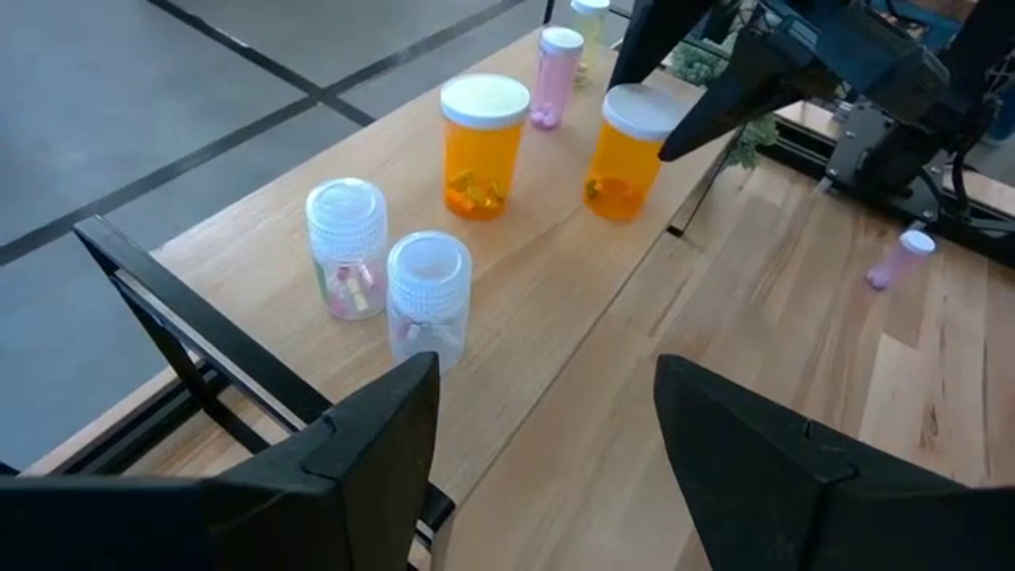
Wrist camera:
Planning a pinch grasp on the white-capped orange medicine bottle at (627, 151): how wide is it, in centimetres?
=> 3.8 centimetres
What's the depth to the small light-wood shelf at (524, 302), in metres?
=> 0.269 metres
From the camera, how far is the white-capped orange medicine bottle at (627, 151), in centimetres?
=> 27.9 centimetres
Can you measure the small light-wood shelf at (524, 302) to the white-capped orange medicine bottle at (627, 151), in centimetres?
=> 10.0 centimetres
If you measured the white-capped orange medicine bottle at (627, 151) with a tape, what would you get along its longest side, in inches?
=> 3.1 inches
